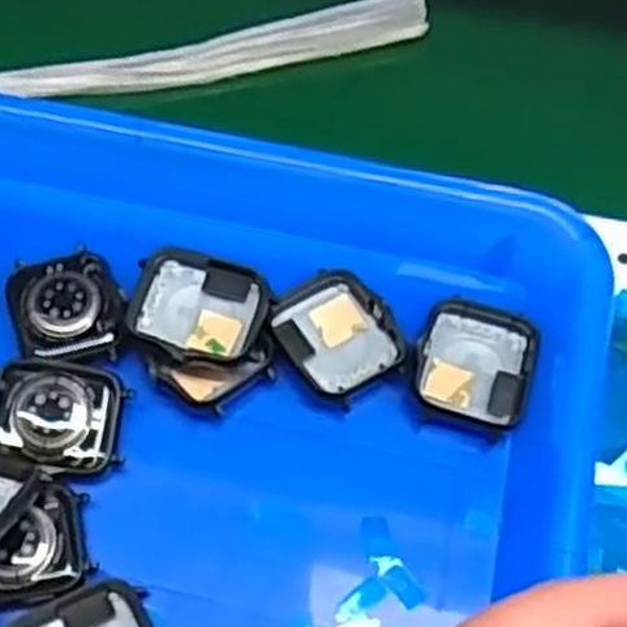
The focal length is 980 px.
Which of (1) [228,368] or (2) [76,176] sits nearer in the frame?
(1) [228,368]

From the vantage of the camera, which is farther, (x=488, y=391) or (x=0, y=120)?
(x=0, y=120)

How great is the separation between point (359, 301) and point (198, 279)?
0.055m

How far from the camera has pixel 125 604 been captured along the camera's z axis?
29.0cm

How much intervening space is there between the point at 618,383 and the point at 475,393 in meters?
0.051

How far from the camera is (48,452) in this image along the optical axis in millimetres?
301

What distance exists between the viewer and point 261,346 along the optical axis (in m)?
0.329

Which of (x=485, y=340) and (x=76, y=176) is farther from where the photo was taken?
(x=76, y=176)

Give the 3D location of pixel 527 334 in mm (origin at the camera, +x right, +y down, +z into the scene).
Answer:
(71, 8, 345)

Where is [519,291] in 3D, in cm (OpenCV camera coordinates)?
(7.0, -0.6, 35.5)

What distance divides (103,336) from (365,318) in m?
0.090

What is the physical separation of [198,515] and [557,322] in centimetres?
13.4

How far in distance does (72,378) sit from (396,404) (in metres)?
0.107

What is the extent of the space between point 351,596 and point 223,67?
220 mm

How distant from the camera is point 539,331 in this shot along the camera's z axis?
34.3 cm

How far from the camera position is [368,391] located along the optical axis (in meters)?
0.331

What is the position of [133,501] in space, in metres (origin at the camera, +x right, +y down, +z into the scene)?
(-0.057, 0.060, 0.307)

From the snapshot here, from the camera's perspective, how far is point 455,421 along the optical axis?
1.087 feet

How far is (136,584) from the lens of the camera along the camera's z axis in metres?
0.294

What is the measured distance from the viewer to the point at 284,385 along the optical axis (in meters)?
0.328

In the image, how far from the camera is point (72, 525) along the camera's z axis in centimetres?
29.6
